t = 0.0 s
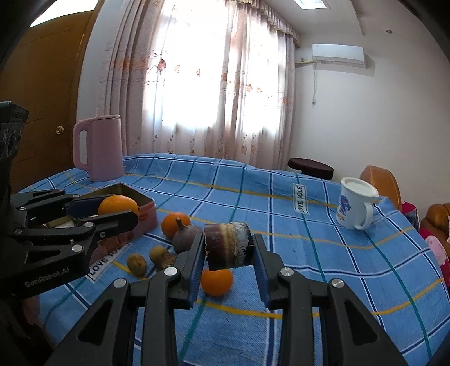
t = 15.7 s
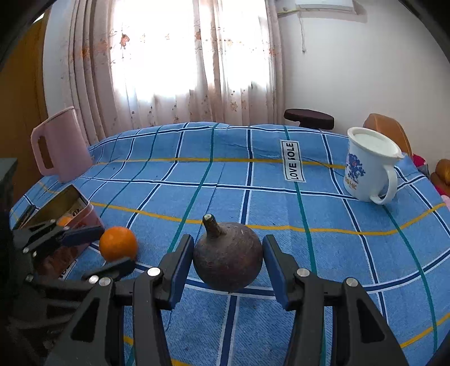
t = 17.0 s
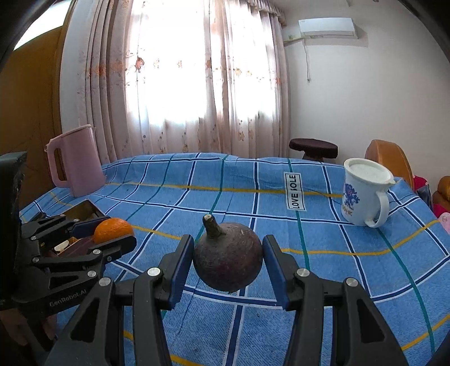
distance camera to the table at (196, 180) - 39.4 cm
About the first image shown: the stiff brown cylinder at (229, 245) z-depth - 10.4 cm
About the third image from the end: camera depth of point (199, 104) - 127.5 cm
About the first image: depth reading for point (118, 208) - 12.9 cm
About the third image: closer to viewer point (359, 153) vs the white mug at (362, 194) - the white mug at (362, 194)
